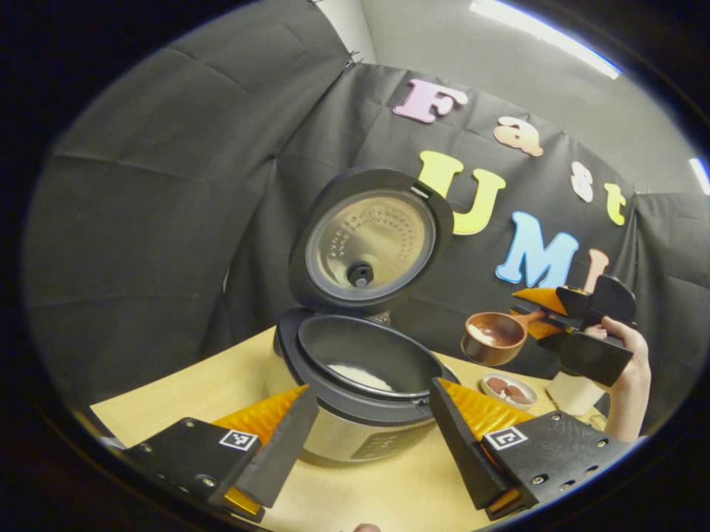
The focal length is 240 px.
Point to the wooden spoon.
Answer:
[495,338]

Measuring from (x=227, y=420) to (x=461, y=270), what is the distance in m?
0.887

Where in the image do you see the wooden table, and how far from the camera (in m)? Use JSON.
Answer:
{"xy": [194, 383], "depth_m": 0.261}

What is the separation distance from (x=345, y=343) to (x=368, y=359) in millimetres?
62

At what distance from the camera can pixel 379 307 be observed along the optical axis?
44.3cm

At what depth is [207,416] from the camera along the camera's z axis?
20.9 cm

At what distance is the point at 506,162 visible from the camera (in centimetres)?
77.8

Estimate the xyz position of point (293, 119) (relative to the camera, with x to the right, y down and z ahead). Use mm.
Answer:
(-261, -678, 767)

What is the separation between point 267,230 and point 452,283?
0.732m

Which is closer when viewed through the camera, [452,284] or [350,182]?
[350,182]

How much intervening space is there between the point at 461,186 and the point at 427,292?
0.499 m

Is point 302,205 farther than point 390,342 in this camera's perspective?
Yes

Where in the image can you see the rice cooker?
(361, 383)

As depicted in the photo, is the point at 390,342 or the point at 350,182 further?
the point at 390,342

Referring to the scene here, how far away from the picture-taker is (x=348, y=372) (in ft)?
1.271

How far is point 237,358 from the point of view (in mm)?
385

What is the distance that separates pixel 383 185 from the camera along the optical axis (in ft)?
0.980

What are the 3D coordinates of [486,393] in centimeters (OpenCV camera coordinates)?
(38.0, 42.8, 52.1)

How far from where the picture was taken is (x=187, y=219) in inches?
21.95

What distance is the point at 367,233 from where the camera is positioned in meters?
0.361
